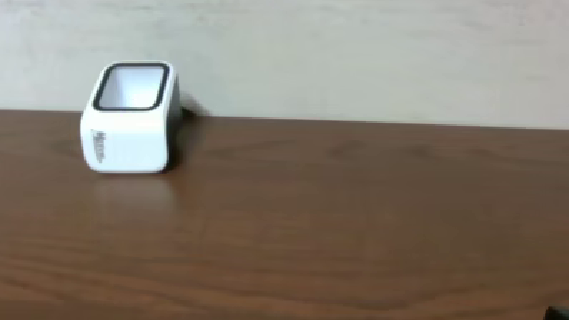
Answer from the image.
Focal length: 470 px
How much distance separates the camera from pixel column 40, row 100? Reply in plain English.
Approximately 64.0cm.
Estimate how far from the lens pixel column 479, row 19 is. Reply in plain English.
It's about 53.0cm away.
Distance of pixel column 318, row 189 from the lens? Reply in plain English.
That's 45.8cm.
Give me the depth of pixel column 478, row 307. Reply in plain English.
About 31.4cm from the camera.
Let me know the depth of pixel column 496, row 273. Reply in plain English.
Depth: 34.5cm.
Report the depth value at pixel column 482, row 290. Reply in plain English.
The depth is 32.8cm.
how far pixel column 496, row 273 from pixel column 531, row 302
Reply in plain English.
Estimated: 3.3cm.
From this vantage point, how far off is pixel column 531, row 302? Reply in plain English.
Close to 31.7cm.
